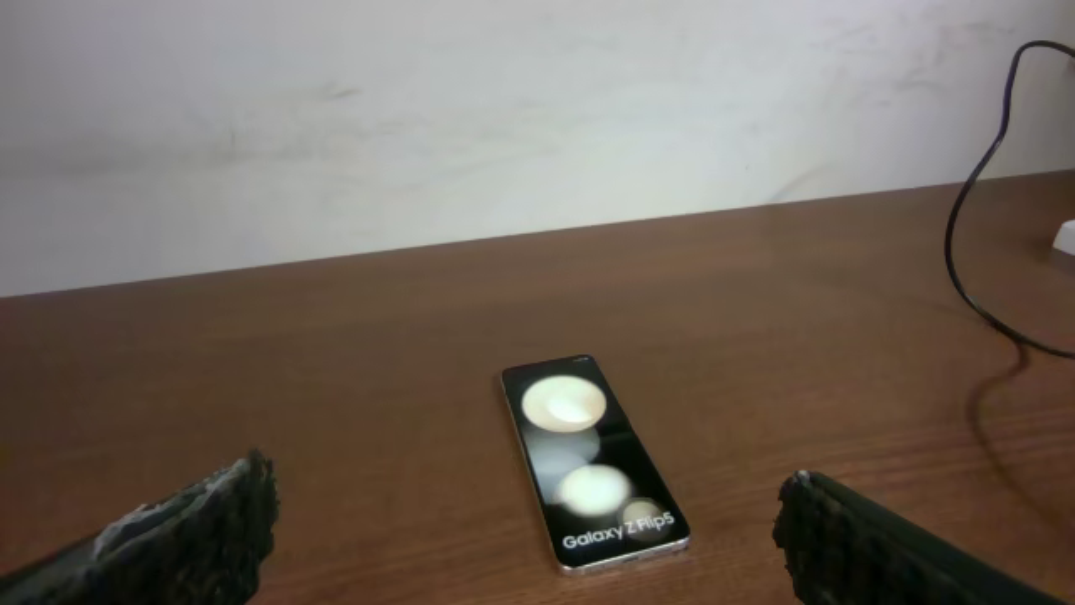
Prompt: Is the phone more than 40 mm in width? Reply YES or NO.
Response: YES.

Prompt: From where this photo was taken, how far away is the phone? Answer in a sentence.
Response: The camera is separated from the phone by 288 mm.

